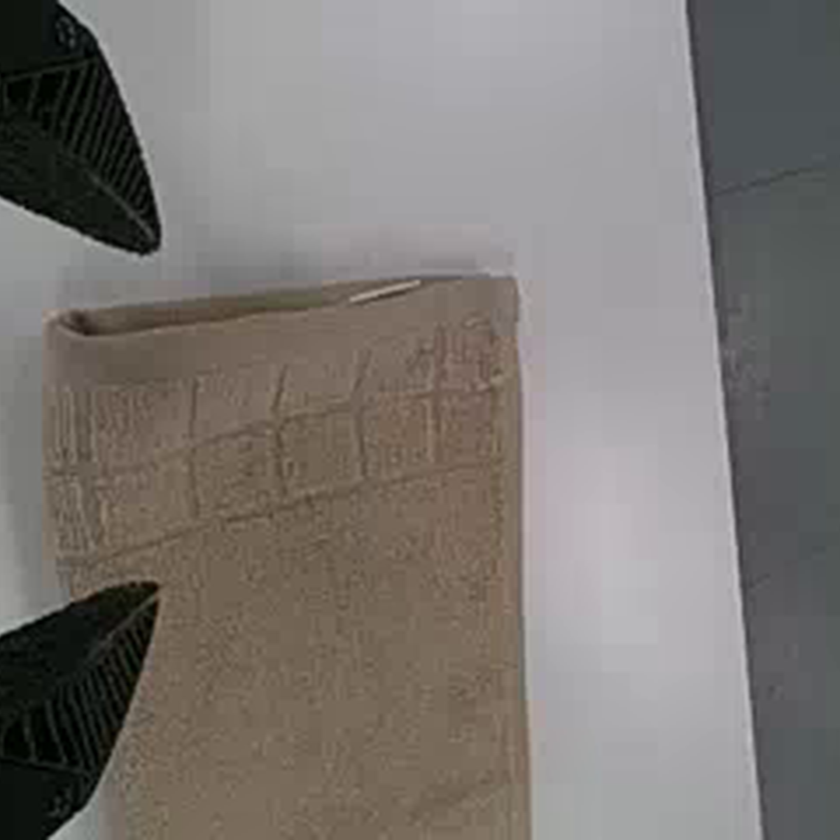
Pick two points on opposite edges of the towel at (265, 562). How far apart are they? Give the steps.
Physical span: about 17.4 cm
Edges: (62, 567), (520, 557)
Span in the image = sqrt((520 - 62)^2 + (567 - 557)^2) = 458 px
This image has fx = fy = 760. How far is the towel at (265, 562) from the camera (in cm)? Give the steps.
Depth = focal length * physical span / span in the image = 760 * 17.4 / 458 = 28.9 cm
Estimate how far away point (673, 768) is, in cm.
39.9
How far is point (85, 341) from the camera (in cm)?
21.3
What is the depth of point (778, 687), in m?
1.775
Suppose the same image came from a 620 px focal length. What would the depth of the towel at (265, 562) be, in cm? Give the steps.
Depth = focal length * physical span / span in the image = 620 * 17.4 / 458 = 23.6 cm
